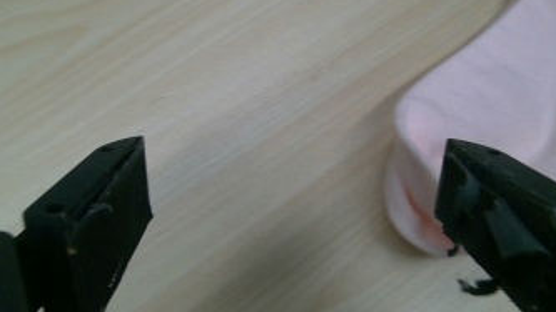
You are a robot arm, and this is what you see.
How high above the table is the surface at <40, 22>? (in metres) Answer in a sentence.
Measured up from the table, the surface at <40, 22> is at 0.000 m.
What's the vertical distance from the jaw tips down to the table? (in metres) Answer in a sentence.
To bring its tips level with the table, the hand must descend 0.043 m.
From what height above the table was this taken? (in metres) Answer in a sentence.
The lens's height over the table is 0.148 m.
